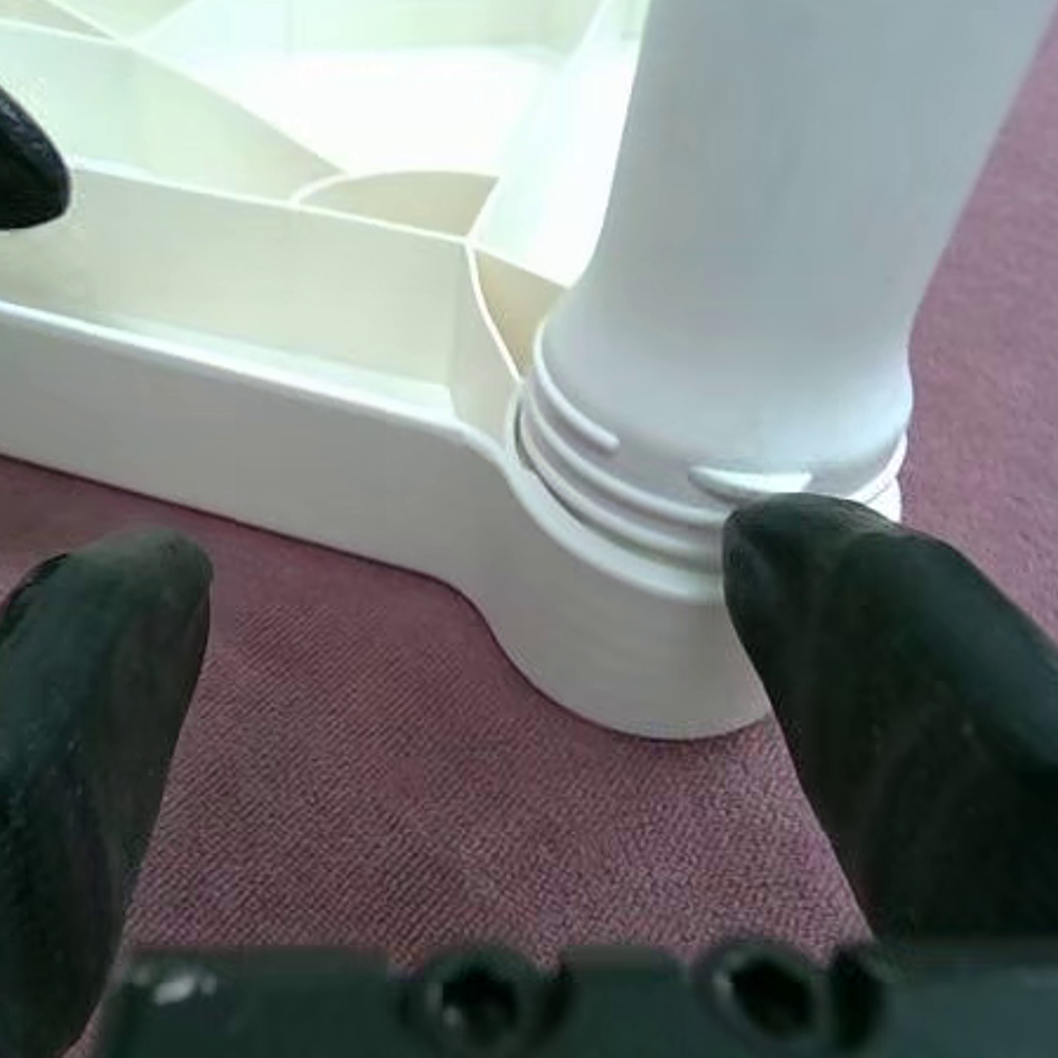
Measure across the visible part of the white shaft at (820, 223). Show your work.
Physical size ≈ 3.2 cm
Endpoints: (621, 154), (935, 263)
Size in pixels = √((935 - 621)² + (263 - 154)²) = 332 px
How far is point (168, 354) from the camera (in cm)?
13.3
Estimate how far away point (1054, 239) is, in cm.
24.2
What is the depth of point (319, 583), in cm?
15.4
